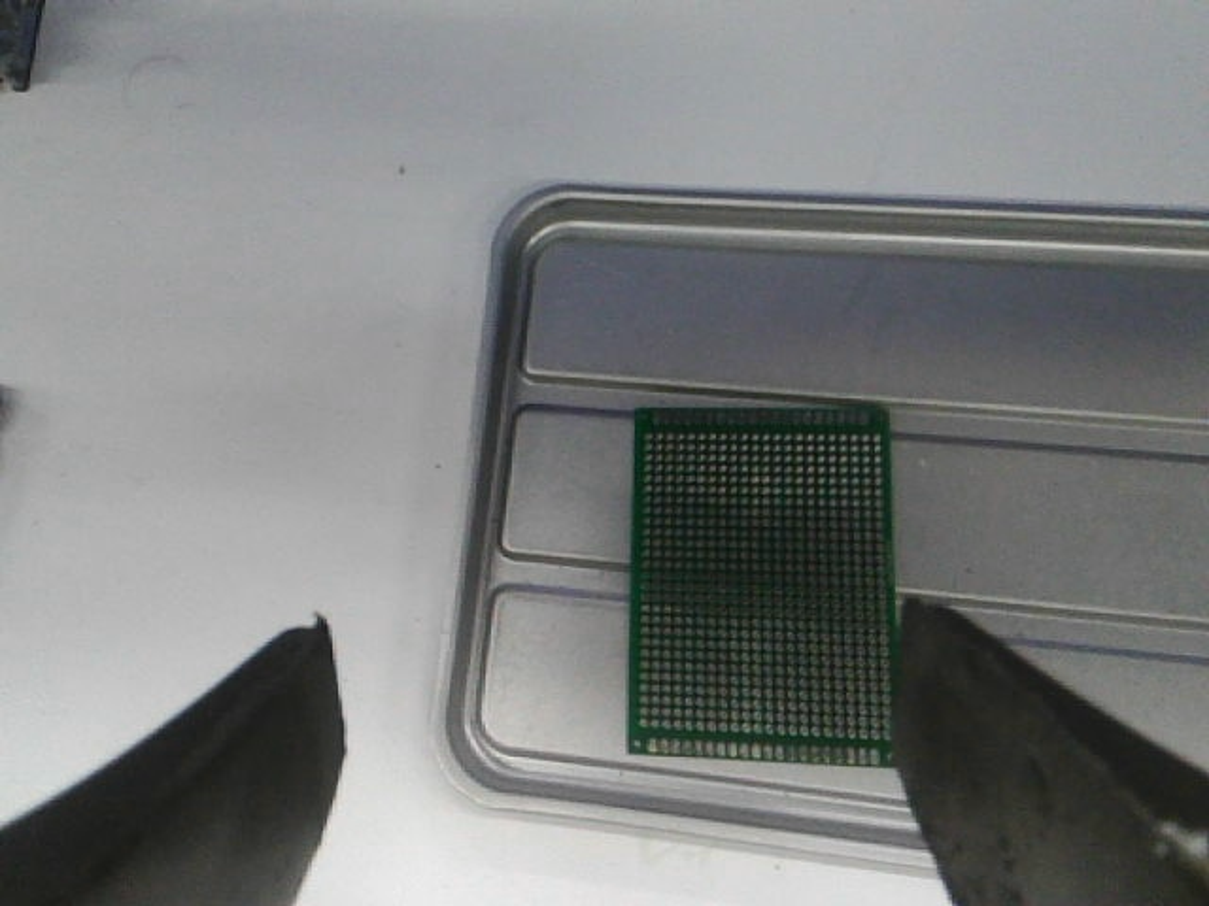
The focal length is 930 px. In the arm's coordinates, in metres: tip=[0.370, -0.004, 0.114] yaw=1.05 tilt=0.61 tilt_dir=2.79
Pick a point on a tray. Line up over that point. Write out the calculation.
Tray: pixel (1030, 340)
Where the gripper would land: (673, 673)
Error right in the image ≈ 0.088 m
Error up in the image ≈ 0.074 m
Image right, in the arm's axes = (cos(yaw), sin(yaw)) = (cos(1.05), sin(1.05)) = (0.498, 0.867)
Image up, in the arm's axes = (-sin(yaw), cos(yaw)) = (-0.867, 0.498)
Move = error right × image right + error up × image up = 0.088 × (0.498, 0.867) + 0.074 × (-0.867, 0.498) = (-0.020, 0.113) m
Goal = tip + move = (0.370, -0.004) + (-0.020, 0.113) = (0.350, 0.109) m
Distance to move = √((-0.020)² + 0.113²) = 0.115 m
Lined up before the move (within 0.02 m)? 0.115 ≥ 0.02, so no
